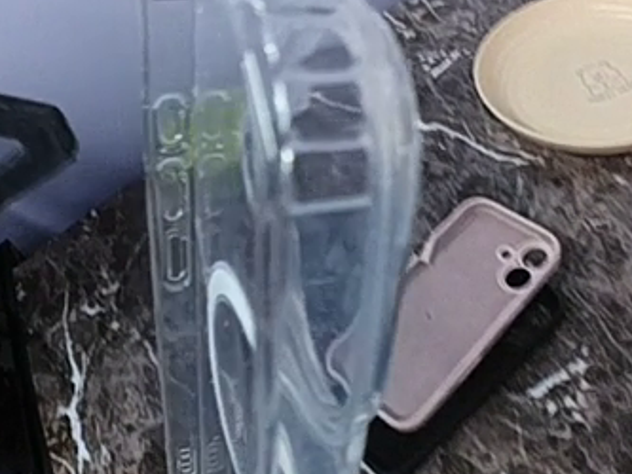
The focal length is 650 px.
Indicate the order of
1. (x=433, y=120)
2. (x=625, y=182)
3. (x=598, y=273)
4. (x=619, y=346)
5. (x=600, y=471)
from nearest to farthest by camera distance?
(x=600, y=471)
(x=619, y=346)
(x=598, y=273)
(x=625, y=182)
(x=433, y=120)

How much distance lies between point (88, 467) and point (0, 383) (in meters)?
0.124

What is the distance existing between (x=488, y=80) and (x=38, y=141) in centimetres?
41.1

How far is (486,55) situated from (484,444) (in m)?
0.319

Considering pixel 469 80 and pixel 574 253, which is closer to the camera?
pixel 574 253

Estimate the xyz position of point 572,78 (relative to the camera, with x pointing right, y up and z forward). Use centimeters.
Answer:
(20.6, 12.7, 48.7)

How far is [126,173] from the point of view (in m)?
0.677

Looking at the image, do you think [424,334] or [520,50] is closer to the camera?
[424,334]

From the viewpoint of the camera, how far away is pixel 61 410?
47.0cm

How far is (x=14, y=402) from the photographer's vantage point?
481 millimetres

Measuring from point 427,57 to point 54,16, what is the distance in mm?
351

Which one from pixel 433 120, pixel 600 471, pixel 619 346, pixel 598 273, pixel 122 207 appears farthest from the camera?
pixel 122 207

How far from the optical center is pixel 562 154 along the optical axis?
0.449m

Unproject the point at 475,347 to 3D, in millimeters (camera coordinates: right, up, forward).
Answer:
(90, -62, 358)

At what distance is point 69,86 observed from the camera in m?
0.596

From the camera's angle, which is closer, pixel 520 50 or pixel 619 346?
pixel 619 346

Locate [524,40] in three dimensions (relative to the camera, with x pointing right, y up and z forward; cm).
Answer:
(18.1, 17.0, 52.8)

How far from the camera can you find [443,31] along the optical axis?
599 millimetres

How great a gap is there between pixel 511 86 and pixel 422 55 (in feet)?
0.366

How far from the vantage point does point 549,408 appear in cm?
33.9

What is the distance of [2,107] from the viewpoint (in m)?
0.158

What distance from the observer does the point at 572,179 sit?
433mm

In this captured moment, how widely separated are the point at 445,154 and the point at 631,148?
5.64 inches
